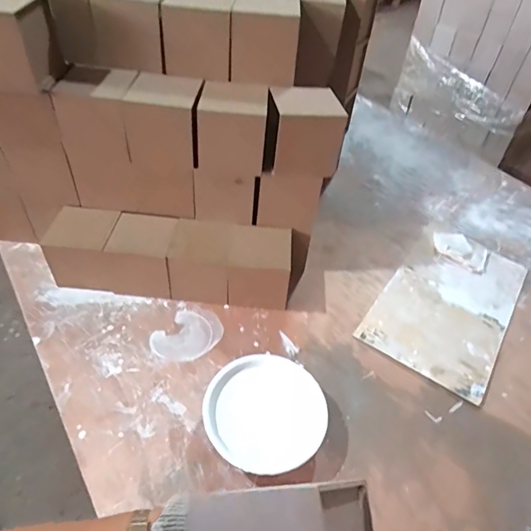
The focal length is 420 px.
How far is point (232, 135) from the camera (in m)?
0.656
